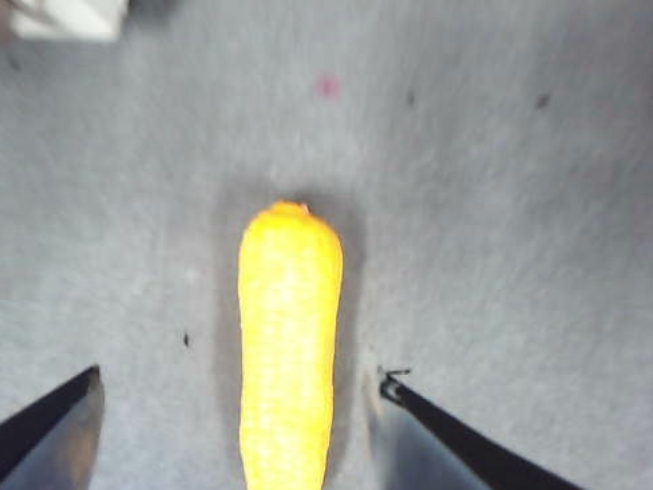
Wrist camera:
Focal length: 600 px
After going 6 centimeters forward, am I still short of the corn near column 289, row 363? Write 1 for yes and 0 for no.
1

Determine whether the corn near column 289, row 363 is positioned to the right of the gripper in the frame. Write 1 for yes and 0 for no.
1

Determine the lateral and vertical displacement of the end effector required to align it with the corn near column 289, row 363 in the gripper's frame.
right 2.1 centimeters, then down 5.1 centimeters

